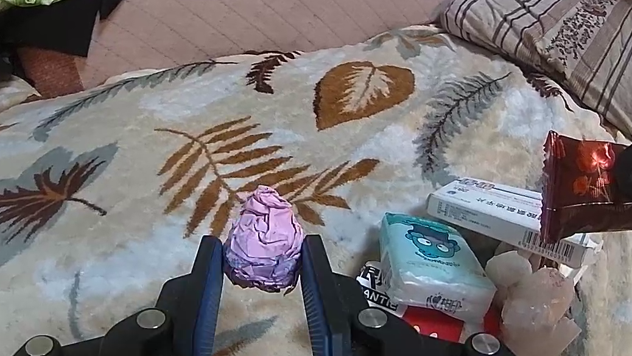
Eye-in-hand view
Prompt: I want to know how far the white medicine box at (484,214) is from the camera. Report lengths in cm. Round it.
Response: 19 cm

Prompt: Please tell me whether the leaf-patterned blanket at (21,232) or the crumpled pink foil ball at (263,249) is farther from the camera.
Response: The leaf-patterned blanket

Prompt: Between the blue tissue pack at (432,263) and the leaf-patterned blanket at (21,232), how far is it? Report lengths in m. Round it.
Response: 0.26 m

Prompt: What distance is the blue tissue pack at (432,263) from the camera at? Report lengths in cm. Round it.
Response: 16 cm

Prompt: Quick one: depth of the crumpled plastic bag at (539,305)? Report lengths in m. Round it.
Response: 0.13 m

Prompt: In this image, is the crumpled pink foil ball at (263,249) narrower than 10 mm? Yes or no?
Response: No

